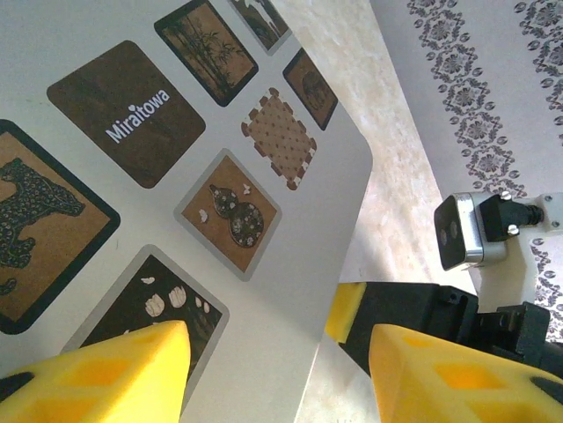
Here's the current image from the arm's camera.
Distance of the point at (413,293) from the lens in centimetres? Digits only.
17.2

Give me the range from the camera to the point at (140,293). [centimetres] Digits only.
9.9

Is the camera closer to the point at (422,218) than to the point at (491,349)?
No

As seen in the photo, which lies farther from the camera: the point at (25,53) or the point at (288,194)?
point at (288,194)

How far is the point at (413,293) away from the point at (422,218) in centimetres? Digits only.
35.8

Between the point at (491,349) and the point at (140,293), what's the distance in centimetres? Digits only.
14.7

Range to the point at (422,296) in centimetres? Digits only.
17.0

